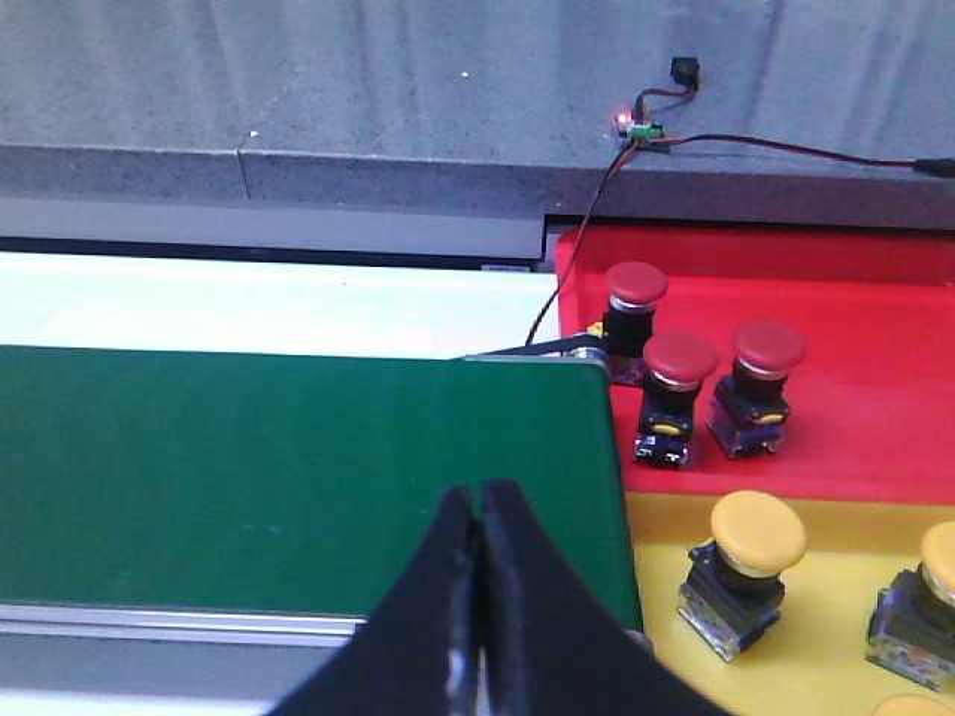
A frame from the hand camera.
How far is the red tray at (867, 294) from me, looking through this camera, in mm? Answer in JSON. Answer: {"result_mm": 552}
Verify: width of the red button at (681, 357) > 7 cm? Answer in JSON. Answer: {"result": false}
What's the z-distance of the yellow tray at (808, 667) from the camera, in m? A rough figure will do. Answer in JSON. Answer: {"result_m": 0.34}
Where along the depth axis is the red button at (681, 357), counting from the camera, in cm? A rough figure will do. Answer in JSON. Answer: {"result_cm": 38}
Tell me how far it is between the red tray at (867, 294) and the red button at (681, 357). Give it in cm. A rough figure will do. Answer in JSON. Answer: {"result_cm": 25}
